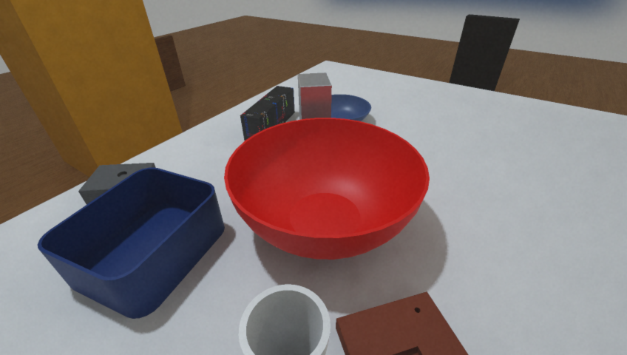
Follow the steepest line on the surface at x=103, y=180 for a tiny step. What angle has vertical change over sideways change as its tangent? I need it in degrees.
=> 0°
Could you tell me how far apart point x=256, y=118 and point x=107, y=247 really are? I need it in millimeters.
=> 242mm
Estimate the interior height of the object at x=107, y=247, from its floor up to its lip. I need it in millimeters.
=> 51mm
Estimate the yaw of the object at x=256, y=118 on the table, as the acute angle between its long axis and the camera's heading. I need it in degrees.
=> 21°
